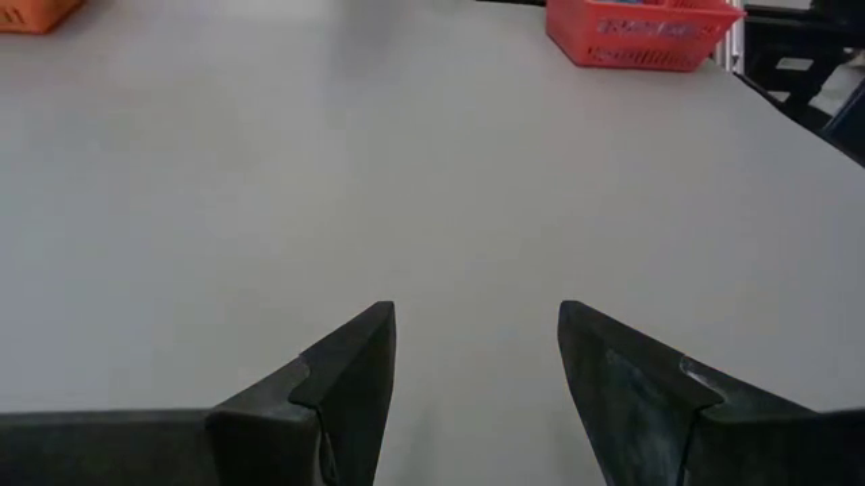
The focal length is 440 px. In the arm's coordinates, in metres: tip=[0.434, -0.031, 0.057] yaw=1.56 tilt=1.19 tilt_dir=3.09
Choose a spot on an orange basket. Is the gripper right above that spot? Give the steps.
Orange basket: pixel (656, 34)
Spot straight below the gripper: (446, 434)
Error right in the image ≈ 0.179 m
Error up in the image ≈ 0.335 m
Image right, in the arm's axes = (cos(yaw), sin(yaw)) = (cos(1.56), sin(1.56)) = (0.011, 1.000)
Image up, in the arm's axes = (-sin(yaw), cos(yaw)) = (-1.000, 0.011)
Move = error right × image right + error up × image up = 0.179 × (0.011, 1.000) + 0.335 × (-1.000, 0.011) = (-0.333, 0.183) m
Goal = tip + move = (0.434, -0.031) + (-0.333, 0.183) = (0.101, 0.152) m
Length of the move = √((-0.333)² + 0.183²) = 0.380 m
Lined up (within 0.02 m)? 0.380 ≥ 0.02, so no
